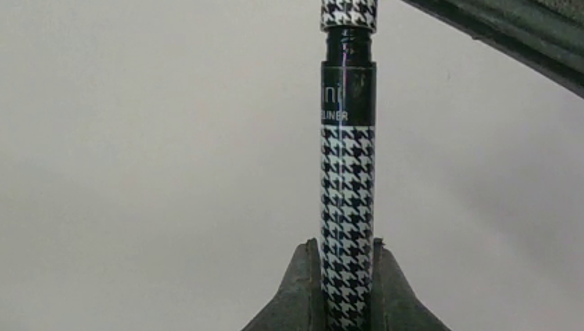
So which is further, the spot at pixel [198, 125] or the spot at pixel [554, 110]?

the spot at pixel [554, 110]

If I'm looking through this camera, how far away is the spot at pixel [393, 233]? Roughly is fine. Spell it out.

four hundred four millimetres

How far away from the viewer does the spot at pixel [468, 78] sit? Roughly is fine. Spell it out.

three hundred seventy-eight millimetres

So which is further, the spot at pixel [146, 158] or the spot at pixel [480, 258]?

the spot at pixel [480, 258]

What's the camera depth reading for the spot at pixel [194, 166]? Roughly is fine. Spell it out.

three hundred thirty-five millimetres

